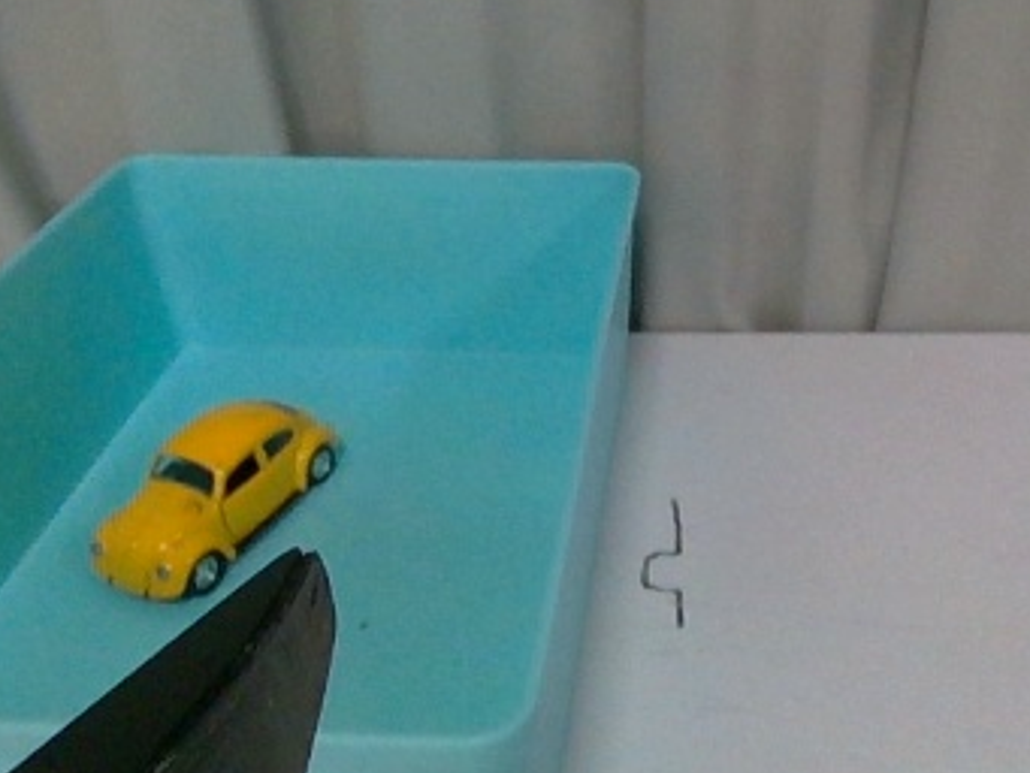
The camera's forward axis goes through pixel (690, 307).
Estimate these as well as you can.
Q1. Hey, could you tell me where the toy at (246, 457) sits relative to the gripper camera? Give me x, y, z in millimetres, with the axes defined as x right, y up, z backward.
A1. (-167, -56, -451)

